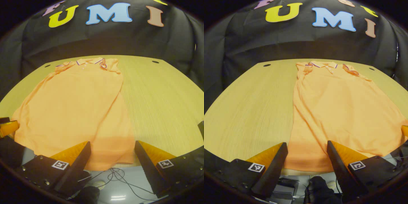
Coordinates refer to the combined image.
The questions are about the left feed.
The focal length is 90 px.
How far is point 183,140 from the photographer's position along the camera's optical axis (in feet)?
0.404

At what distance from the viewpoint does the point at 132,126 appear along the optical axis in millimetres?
176

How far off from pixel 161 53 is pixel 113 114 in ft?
2.557

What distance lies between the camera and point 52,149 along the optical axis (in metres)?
0.140

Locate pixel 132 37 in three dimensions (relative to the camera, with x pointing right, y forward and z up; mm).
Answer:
(213, 492, 575)

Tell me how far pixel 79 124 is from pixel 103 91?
0.135 m

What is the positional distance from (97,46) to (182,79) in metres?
0.654

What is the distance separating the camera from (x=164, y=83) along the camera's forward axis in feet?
0.963

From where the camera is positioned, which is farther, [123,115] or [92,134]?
[123,115]

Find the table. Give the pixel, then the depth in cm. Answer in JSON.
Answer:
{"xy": [171, 107], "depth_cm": 20.0}

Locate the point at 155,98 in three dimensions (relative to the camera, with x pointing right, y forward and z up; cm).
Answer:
(15.7, 23.1, 1.1)

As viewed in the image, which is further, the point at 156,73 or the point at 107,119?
the point at 156,73

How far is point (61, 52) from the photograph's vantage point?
63.3cm

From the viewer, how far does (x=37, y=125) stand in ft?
0.605

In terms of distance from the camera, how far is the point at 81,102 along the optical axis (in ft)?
0.781

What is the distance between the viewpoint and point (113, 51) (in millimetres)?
621

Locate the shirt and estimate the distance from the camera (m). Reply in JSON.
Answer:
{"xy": [78, 107], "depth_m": 0.224}

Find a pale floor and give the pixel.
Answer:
(126, 192)

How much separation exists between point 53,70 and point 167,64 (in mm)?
792

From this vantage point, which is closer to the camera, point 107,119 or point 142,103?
point 107,119
